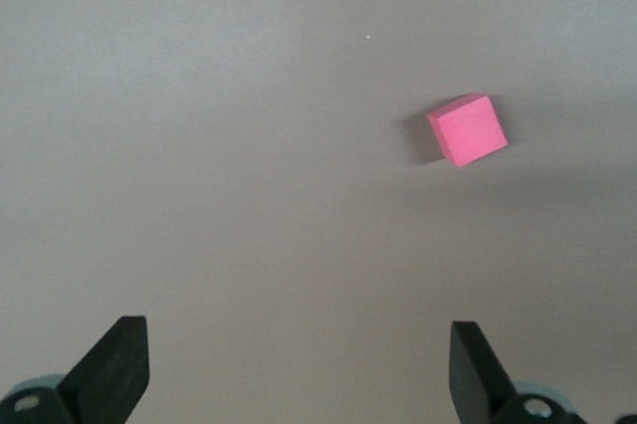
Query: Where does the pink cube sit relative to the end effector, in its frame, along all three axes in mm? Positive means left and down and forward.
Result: -155, -56, +392
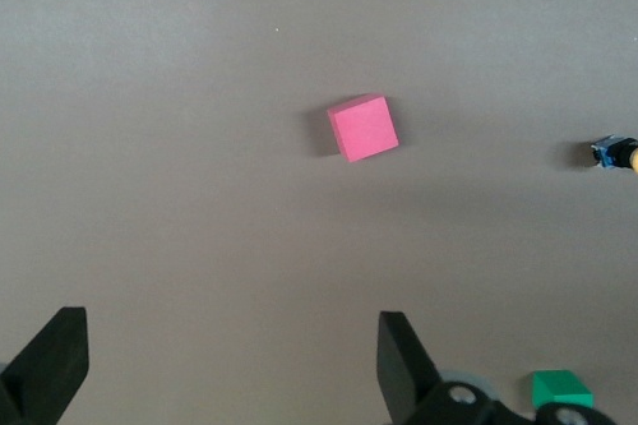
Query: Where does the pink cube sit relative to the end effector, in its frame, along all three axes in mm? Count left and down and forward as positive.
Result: -117, -62, +394
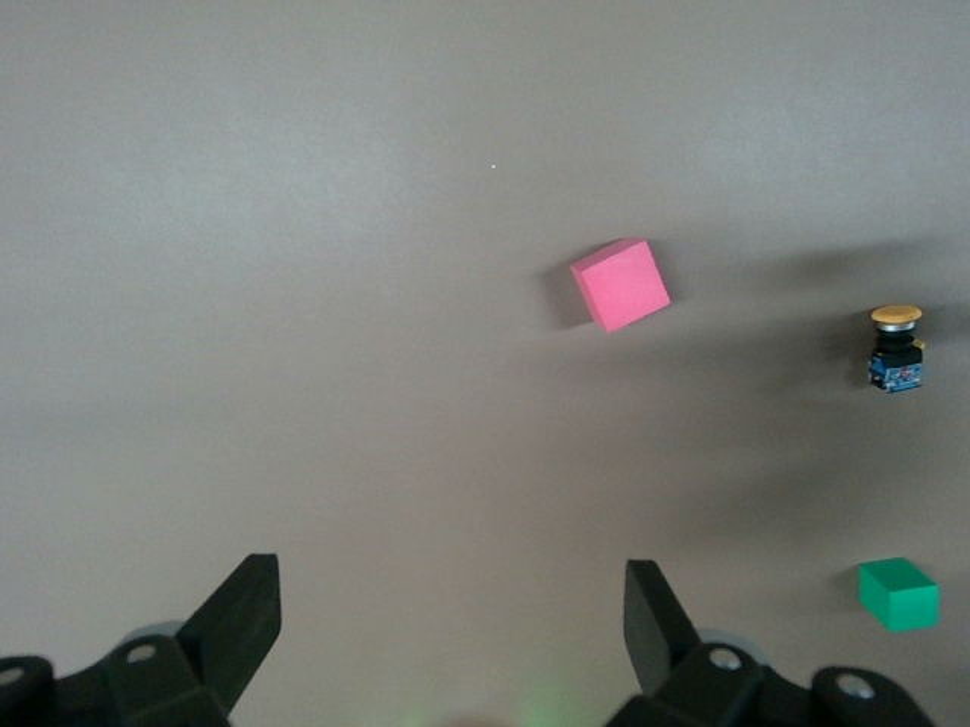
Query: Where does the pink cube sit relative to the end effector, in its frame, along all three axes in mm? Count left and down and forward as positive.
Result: -117, -109, +340
